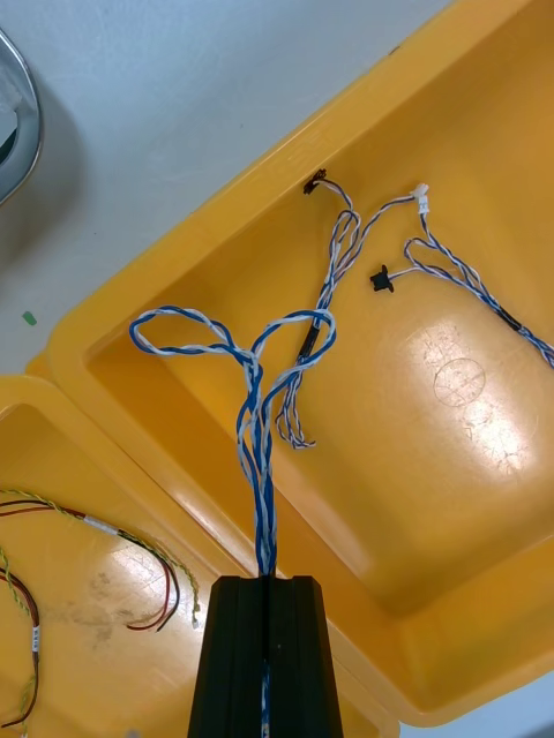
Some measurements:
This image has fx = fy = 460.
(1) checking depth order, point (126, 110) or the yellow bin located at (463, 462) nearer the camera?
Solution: point (126, 110)
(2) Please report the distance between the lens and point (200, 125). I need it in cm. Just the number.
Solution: 22.4
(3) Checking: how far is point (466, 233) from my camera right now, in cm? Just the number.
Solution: 24.5
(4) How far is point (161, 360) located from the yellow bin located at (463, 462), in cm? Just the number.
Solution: 20.5
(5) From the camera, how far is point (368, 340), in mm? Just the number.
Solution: 265
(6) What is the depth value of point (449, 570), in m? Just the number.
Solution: 0.333
